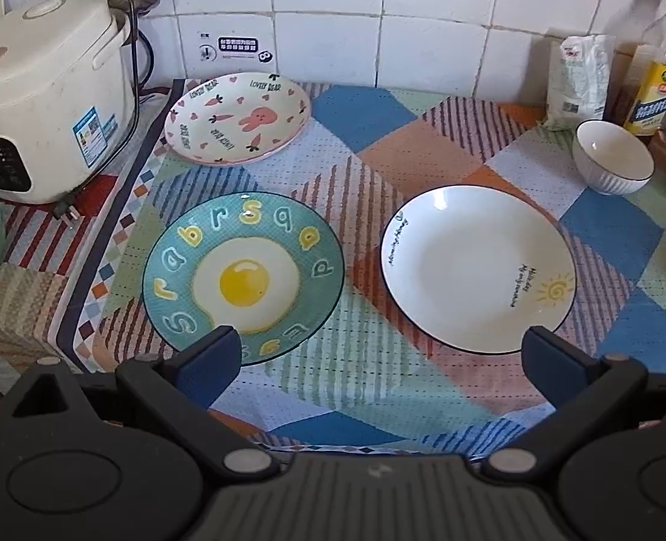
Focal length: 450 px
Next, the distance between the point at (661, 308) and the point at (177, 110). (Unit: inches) roughly 26.1 inches
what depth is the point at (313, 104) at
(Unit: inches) Maybe 23.8 inches.
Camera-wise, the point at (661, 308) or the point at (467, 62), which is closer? The point at (661, 308) is in front.
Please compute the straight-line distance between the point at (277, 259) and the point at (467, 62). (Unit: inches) I get 15.5 inches.
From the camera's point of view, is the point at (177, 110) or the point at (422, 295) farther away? The more distant is the point at (177, 110).
